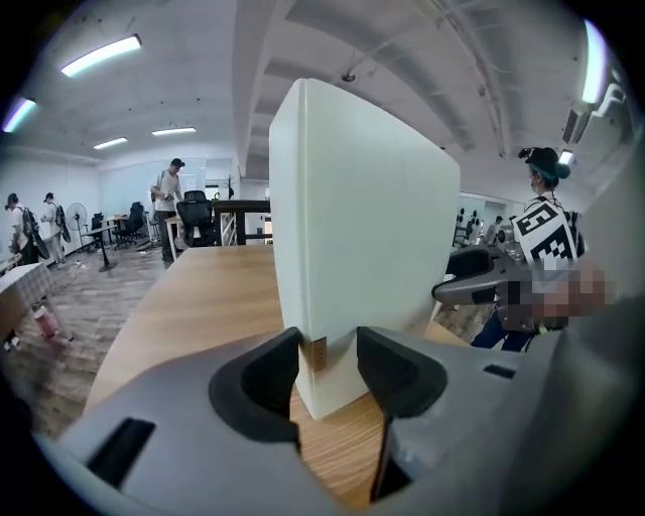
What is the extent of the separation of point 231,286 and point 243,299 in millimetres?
92

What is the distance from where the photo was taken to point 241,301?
0.39 meters

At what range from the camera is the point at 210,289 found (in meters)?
0.41

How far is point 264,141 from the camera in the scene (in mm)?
4473

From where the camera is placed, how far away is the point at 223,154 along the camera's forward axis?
3.83 m

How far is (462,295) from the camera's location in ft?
0.46

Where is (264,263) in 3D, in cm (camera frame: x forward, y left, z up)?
(65.5, 26.5, -4.1)

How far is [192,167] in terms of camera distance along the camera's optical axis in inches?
132.25

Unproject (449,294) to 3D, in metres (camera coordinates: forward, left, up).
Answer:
(0.152, -0.154, -0.049)

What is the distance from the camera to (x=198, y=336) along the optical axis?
252 mm

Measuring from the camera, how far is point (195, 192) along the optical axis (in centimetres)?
154.2

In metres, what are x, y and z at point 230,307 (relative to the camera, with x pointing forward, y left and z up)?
(0.360, 0.252, -0.144)

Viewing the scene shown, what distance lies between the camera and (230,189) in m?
3.74

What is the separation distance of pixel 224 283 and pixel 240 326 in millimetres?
218
